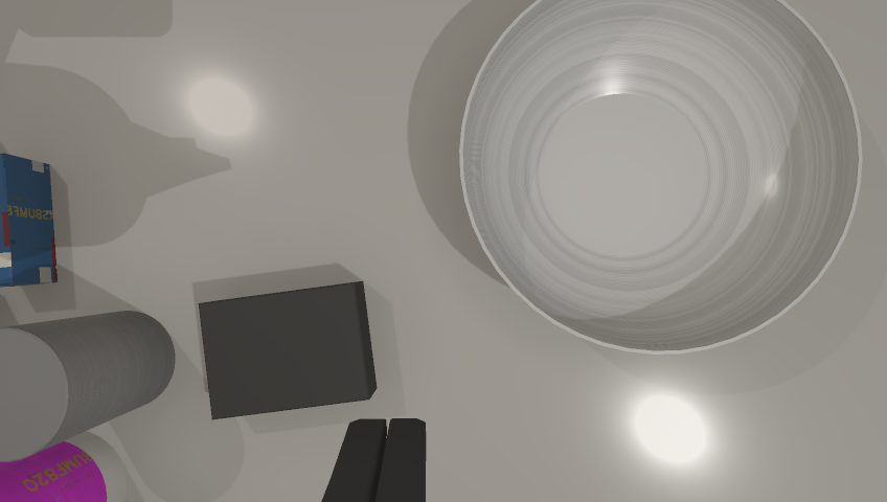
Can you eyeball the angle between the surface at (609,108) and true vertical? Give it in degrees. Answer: 90
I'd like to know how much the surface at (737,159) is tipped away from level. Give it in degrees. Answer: 27
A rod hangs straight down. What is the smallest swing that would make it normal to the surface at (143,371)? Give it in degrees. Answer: 90
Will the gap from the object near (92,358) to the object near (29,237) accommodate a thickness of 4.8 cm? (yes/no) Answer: No
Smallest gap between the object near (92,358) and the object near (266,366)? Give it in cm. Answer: 2.7
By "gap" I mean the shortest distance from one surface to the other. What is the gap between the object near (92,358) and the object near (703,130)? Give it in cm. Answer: 16.4
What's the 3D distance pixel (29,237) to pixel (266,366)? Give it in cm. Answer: 13.7
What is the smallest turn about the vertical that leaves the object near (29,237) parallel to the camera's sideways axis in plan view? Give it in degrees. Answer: 85
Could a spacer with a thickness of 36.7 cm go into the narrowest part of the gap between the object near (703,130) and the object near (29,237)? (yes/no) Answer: No
